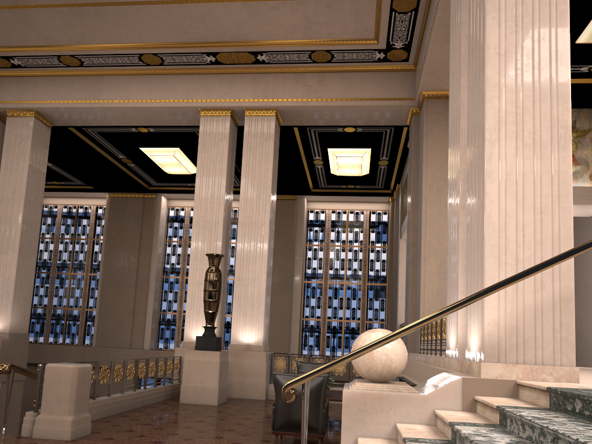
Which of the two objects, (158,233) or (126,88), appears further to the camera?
(158,233)

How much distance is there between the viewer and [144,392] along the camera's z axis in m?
8.34

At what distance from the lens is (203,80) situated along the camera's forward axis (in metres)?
12.0

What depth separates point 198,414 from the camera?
7629 mm

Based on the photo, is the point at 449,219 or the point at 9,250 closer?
the point at 449,219

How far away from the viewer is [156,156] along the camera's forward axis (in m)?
15.0

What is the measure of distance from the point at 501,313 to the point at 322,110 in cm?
839

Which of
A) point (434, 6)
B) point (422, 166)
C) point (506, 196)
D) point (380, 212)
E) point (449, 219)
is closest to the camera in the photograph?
point (506, 196)

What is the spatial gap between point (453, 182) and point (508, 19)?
5.70 ft

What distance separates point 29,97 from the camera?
1240 centimetres

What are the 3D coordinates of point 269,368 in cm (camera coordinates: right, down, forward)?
(-57, 309, 1054)

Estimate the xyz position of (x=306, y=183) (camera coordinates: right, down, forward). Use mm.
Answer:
(339, -1235, 16873)

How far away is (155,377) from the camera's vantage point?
904cm

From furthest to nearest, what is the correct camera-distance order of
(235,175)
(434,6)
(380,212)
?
(380,212)
(235,175)
(434,6)

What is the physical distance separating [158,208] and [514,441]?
17453mm

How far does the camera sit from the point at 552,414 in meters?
2.92

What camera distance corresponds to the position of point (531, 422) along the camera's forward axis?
262cm

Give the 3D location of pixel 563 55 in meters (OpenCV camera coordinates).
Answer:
(2.27, -1.40, 4.53)

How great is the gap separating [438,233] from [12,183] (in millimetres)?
9706

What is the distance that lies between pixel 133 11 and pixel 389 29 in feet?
16.2

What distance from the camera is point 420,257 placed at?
394 inches

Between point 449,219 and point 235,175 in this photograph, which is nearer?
point 449,219

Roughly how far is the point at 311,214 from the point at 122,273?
7165 millimetres
